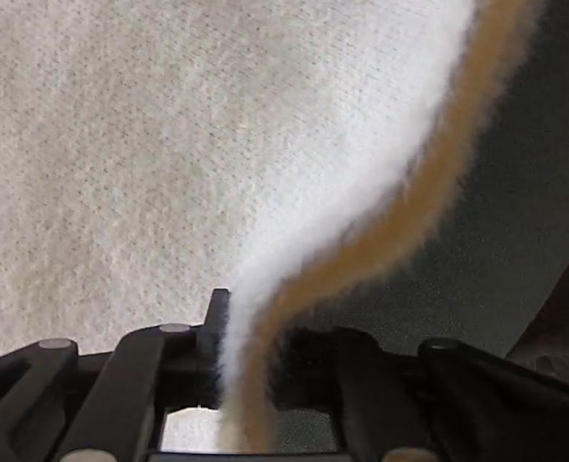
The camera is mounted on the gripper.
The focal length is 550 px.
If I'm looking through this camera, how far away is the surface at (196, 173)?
18.9 centimetres
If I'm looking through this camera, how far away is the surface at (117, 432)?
7.0 centimetres
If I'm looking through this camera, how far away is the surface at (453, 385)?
8.7 centimetres
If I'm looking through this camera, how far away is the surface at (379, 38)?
17.3 centimetres
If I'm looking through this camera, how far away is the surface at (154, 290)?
19.7 centimetres
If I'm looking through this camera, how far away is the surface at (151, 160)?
19.0 centimetres
